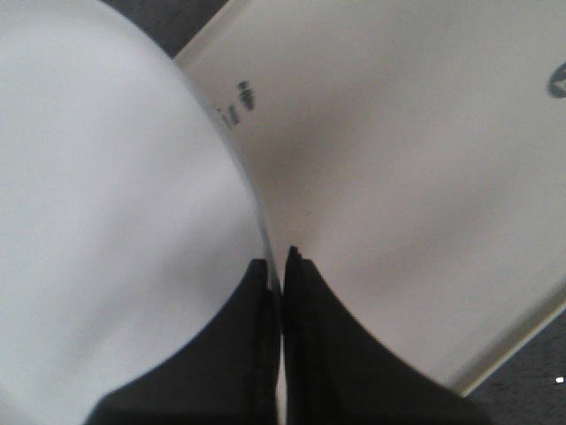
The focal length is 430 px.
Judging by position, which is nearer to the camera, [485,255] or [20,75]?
[20,75]

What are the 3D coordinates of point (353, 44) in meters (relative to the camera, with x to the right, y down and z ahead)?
(0.043, -0.092, 0.270)

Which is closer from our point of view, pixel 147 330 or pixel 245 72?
pixel 147 330

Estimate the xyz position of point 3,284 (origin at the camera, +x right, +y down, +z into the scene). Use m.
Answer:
(-0.107, 0.035, 0.168)

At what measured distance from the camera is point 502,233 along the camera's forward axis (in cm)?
24.6

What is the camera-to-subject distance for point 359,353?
0.074 m

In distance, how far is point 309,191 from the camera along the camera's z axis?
0.267 meters

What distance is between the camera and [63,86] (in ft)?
0.500

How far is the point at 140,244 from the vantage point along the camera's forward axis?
160 millimetres

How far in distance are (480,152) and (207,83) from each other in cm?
17.3

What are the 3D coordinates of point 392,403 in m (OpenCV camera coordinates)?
(0.014, 0.028, 0.058)

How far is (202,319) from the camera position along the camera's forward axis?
15.9cm

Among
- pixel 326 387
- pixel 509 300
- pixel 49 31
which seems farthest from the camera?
pixel 509 300

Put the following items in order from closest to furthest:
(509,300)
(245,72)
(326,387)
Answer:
(326,387) < (509,300) < (245,72)

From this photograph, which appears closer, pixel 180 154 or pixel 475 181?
pixel 180 154

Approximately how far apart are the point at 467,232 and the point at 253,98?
15.2cm

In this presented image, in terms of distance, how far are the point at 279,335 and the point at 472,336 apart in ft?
0.573

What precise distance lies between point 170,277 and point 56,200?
0.051m

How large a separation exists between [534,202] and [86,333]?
234 mm

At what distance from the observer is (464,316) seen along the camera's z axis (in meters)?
0.245

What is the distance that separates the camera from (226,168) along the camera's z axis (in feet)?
0.499

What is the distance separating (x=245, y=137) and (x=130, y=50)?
0.131 metres

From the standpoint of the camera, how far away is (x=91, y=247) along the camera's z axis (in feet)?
0.534
